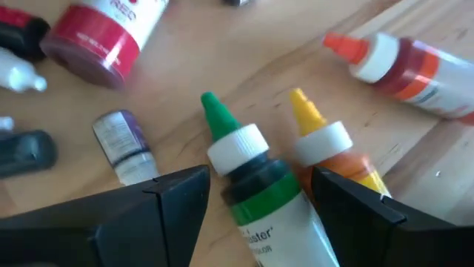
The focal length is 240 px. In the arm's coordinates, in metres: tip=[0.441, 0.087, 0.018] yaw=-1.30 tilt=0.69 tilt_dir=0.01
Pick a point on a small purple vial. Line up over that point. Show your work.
Small purple vial: pixel (122, 141)
Where the gripper would land: (264, 173)
Error right in the picture ≈ -0.063 m
Error up in the picture ≈ 0.012 m
Picture right, in the arm's axes = (cos(yaw), sin(yaw)) = (cos(-1.30), sin(-1.30)) = (0.267, -0.964)
Picture up, in the arm's axes = (-sin(yaw), cos(yaw)) = (0.964, 0.267)
Move = error right × picture right + error up × picture up = -0.063 × (0.267, -0.964) + 0.012 × (0.964, 0.267) = (-0.005, 0.064) m
Goal = tip + move = (0.441, 0.087) + (-0.005, 0.064) = (0.436, 0.151) m
Length of the move = √((-0.005)² + 0.064²) = 0.064 m
Already lined up (within 0.02 m)? 0.064 ≥ 0.02, so no
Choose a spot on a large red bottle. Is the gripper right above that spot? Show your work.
Large red bottle: pixel (104, 33)
Where the gripper would land: (264, 173)
Error right in the picture ≈ -0.074 m
Error up in the picture ≈ 0.057 m
Picture right, in the arm's axes = (cos(yaw), sin(yaw)) = (cos(-1.30), sin(-1.30)) = (0.267, -0.964)
Picture up, in the arm's axes = (-sin(yaw), cos(yaw)) = (0.964, 0.267)
Move = error right × picture right + error up × picture up = -0.074 × (0.267, -0.964) + 0.057 × (0.964, 0.267) = (0.035, 0.087) m
Goal = tip + move = (0.441, 0.087) + (0.035, 0.087) = (0.476, 0.174) m
Length of the move = √(0.035² + 0.087²) = 0.094 m
Lined up (within 0.02 m)? 0.094 ≥ 0.02, so no
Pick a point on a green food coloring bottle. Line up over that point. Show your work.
Green food coloring bottle: pixel (259, 188)
Where the gripper would land: (264, 173)
Error right in the picture ≈ -0.006 m
Error up in the picture ≈ -0.008 m
Picture right, in the arm's axes = (cos(yaw), sin(yaw)) = (cos(-1.30), sin(-1.30)) = (0.267, -0.964)
Picture up, in the arm's axes = (-sin(yaw), cos(yaw)) = (0.964, 0.267)
Move = error right × picture right + error up × picture up = -0.006 × (0.267, -0.964) + (-0.008) × (0.964, 0.267) = (-0.009, 0.004) m
Goal = tip + move = (0.441, 0.087) + (-0.009, 0.004) = (0.432, 0.091) m
Length of the move = √((-0.009)² + 0.004²) = 0.010 m
Already lined up (within 0.02 m)? 0.010 < 0.02, so yes
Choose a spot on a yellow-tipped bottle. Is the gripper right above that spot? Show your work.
Yellow-tipped bottle: pixel (337, 156)
Where the gripper would land: (264, 173)
Error right in the picture ≈ 0.032 m
Error up in the picture ≈ 0.008 m
Picture right, in the arm's axes = (cos(yaw), sin(yaw)) = (cos(-1.30), sin(-1.30)) = (0.267, -0.964)
Picture up, in the arm's axes = (-sin(yaw), cos(yaw)) = (0.964, 0.267)
Move = error right × picture right + error up × picture up = 0.032 × (0.267, -0.964) + 0.008 × (0.964, 0.267) = (0.016, -0.029) m
Goal = tip + move = (0.441, 0.087) + (0.016, -0.029) = (0.457, 0.058) m
Length of the move = √(0.016² + (-0.029)²) = 0.033 m
Lined up (within 0.02 m)? 0.033 ≥ 0.02, so no
